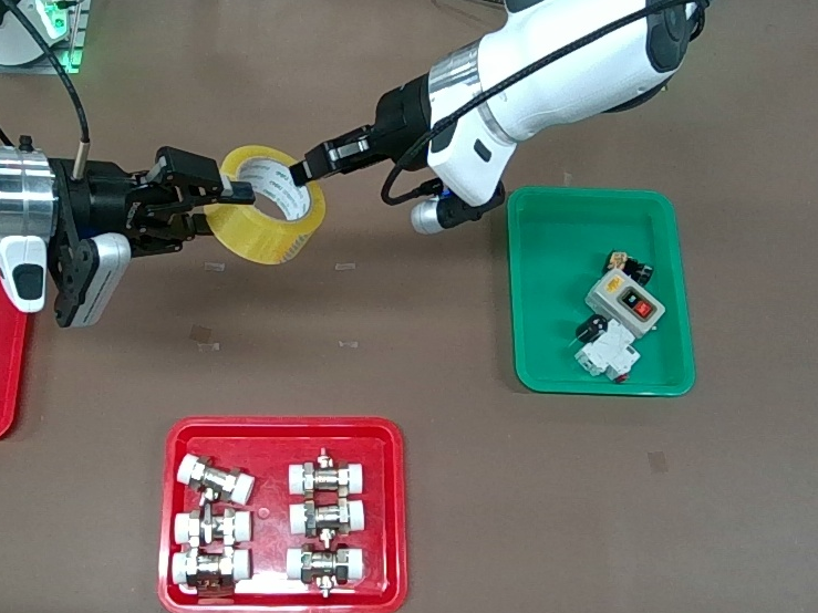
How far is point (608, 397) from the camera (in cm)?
107.1
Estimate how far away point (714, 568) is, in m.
0.998
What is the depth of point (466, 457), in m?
1.049
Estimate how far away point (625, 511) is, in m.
1.024
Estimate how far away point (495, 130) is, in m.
0.560
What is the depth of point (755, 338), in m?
1.109
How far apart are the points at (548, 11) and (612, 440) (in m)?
0.727
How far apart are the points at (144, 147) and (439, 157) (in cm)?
78.8
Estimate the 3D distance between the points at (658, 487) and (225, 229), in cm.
74.3
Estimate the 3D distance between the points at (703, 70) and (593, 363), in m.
0.602
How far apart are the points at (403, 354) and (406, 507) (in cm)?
23.0
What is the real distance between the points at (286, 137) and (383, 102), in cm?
61.9
